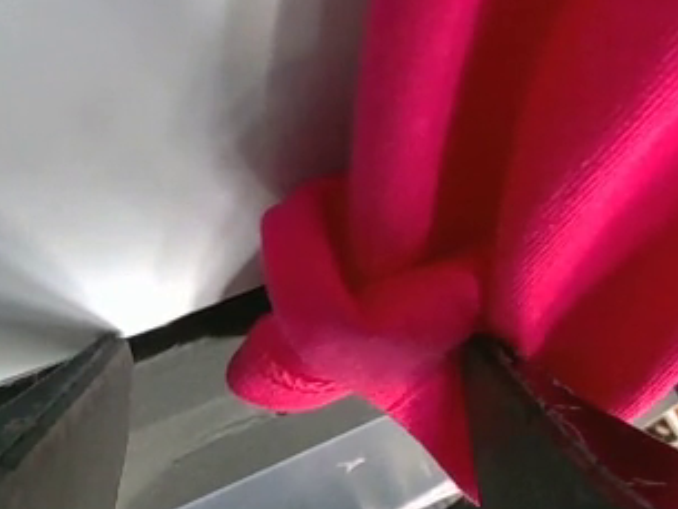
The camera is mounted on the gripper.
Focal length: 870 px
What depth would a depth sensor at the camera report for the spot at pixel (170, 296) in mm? 140 mm.
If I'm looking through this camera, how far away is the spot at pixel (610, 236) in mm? 130 mm.
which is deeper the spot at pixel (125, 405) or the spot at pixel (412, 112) The spot at pixel (125, 405).
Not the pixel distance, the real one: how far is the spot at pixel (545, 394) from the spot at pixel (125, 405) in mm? 71 mm.
